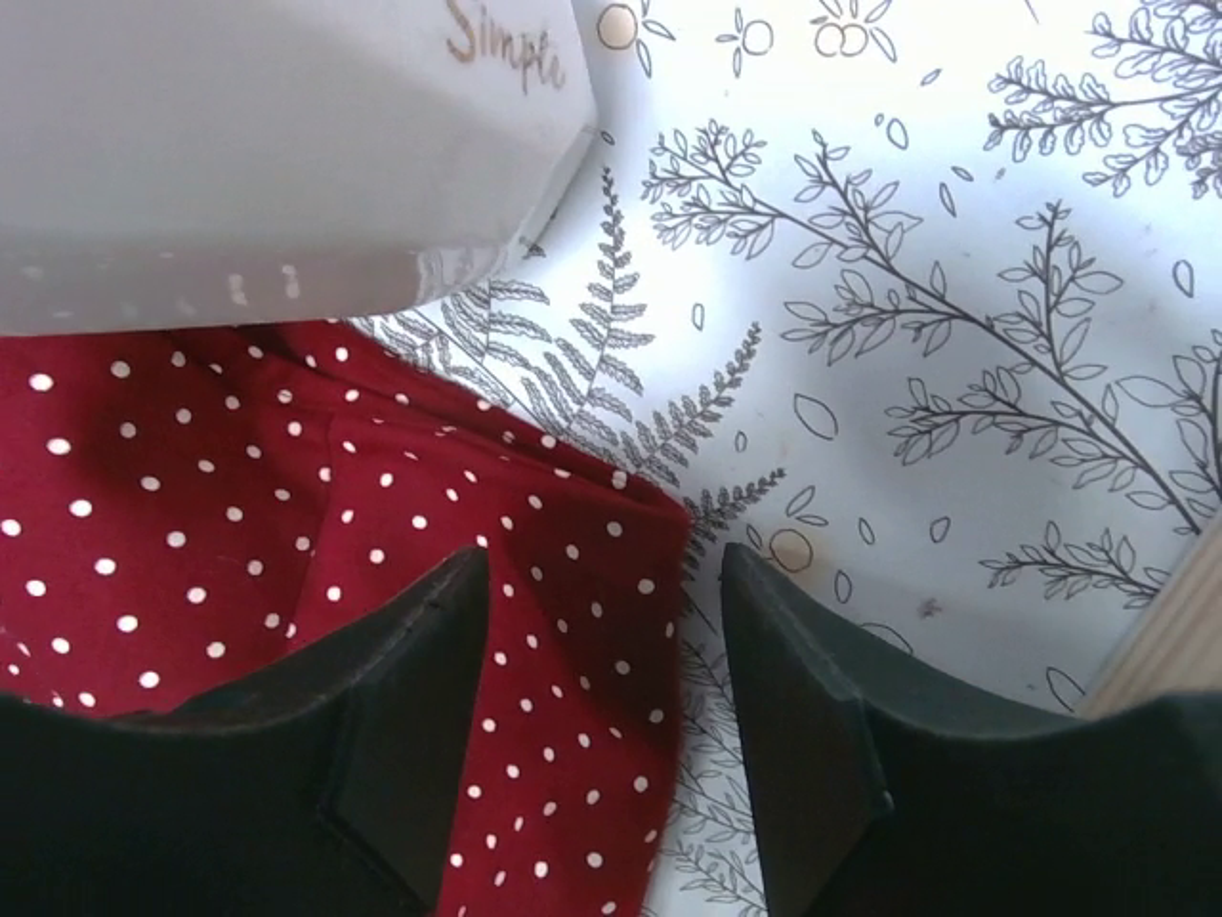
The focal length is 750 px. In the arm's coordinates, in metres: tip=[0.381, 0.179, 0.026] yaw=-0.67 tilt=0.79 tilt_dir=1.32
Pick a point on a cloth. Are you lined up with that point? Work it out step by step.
Cloth: pixel (222, 491)
Where the gripper would land if it went straight down: (604, 563)
Offset right in the image: about -0.077 m
Offset up in the image: about 0.013 m
Image right, in the arm's axes = (cos(yaw), sin(yaw)) = (cos(-0.67), sin(-0.67)) = (0.784, -0.621)
Image up, in the arm's axes = (-sin(yaw), cos(yaw)) = (0.621, 0.784)
Move = offset right * image right + offset up * image up = -0.077 * (0.784, -0.621) + 0.013 * (0.621, 0.784) = (-0.052, 0.058) m
New position = tip + move = (0.381, 0.179) + (-0.052, 0.058) = (0.329, 0.237) m
Distance to move = sqrt((-0.052)^2 + 0.058^2) = 0.078 m
Lined up (within 0.02 m)? 0.078 >= 0.02, so no
